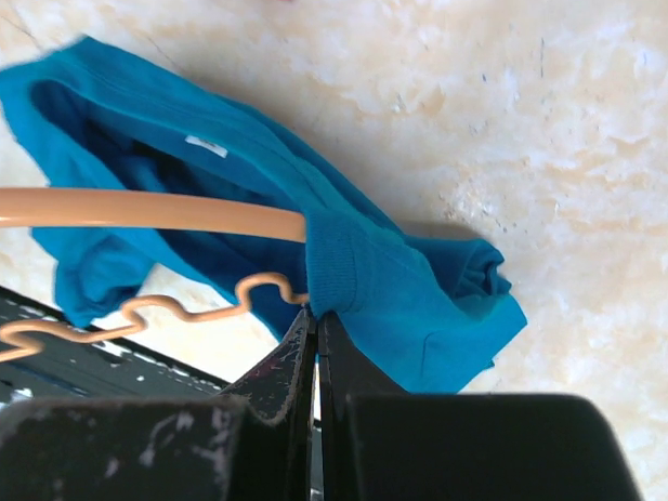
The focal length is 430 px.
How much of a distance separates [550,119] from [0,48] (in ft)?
1.34

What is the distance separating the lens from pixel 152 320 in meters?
0.37

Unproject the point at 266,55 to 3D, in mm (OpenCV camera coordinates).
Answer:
(-48, -139, 303)

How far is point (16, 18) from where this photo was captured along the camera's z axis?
310mm

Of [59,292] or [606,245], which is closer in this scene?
[59,292]

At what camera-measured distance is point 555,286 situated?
32.8cm

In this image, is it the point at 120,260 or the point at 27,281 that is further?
the point at 27,281

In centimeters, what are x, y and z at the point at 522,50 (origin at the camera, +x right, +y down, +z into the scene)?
(12.8, -13.6, 28.8)

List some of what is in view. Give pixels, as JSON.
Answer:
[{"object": "white neck label", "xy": [207, 145]}]

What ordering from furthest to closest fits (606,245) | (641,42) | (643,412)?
(643,412)
(606,245)
(641,42)

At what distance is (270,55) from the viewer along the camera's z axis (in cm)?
30.2

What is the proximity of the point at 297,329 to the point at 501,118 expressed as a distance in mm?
252

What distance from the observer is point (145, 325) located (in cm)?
36.4

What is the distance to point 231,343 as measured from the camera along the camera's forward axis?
365 mm

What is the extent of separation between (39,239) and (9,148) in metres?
0.09

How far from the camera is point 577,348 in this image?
340mm

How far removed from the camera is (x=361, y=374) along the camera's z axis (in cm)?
8.6

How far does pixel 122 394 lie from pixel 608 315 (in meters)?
0.42
